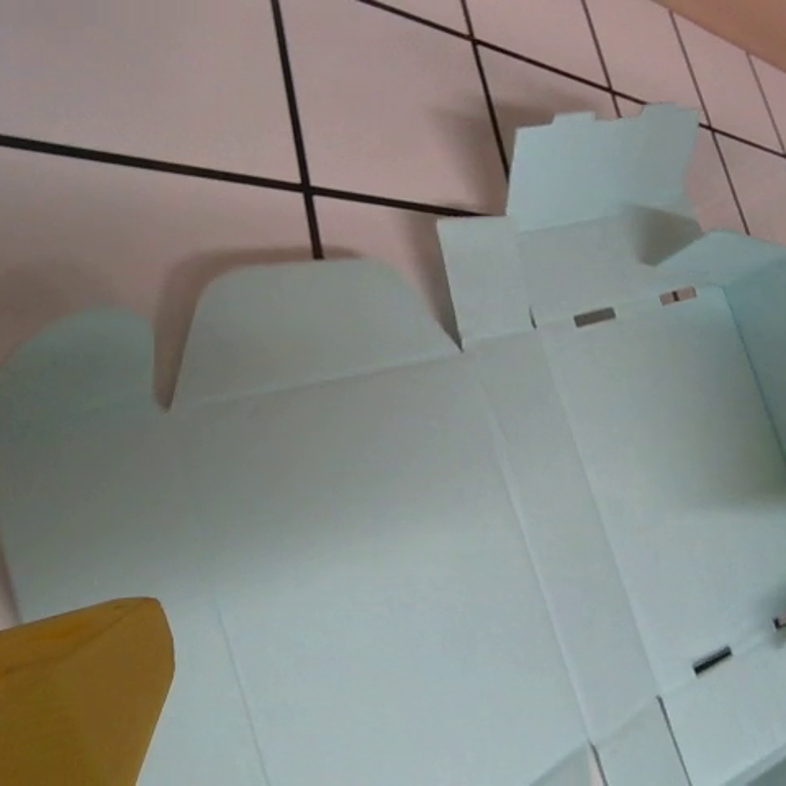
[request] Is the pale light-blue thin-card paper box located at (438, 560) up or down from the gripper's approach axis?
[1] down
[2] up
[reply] [1]
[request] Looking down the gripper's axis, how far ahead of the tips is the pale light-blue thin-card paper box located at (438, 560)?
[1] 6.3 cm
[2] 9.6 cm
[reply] [2]
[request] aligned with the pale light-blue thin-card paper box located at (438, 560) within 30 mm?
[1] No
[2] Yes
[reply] [1]
